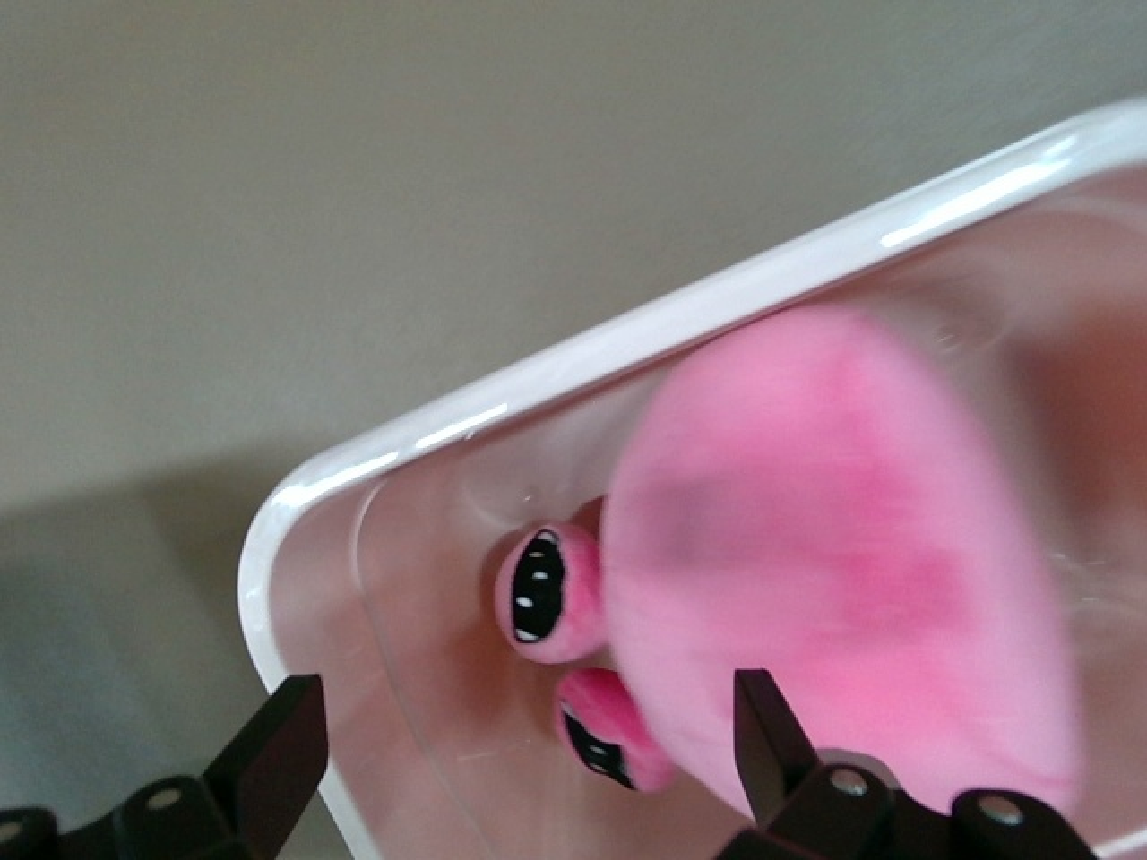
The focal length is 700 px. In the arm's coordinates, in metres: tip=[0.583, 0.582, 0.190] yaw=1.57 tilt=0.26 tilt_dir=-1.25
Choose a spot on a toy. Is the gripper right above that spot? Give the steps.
Toy: at (845, 572)
Going straight down, the gripper lands at: (591, 577)
Gap right in the picture ≈ 0.077 m
Gap up in the picture ≈ 0.012 m
Picture right, in the arm's axes = (cos(yaw), sin(yaw)) = (cos(1.57), sin(1.57)) = (0.001, 1.000)
Picture up, in the arm's axes = (-sin(yaw), cos(yaw)) = (-1.000, 0.001)
Move = gap right × picture right + gap up × picture up = 0.077 × (0.001, 1.000) + 0.012 × (-1.000, 0.001) = (-0.012, 0.077) m
Goal = tip + move = (0.583, 0.582) + (-0.012, 0.077) = (0.571, 0.659) m
Distance to move = √((-0.012)² + 0.077²) = 0.078 m
Lined up (within 0.02 m)? 0.078 ≥ 0.02, so no
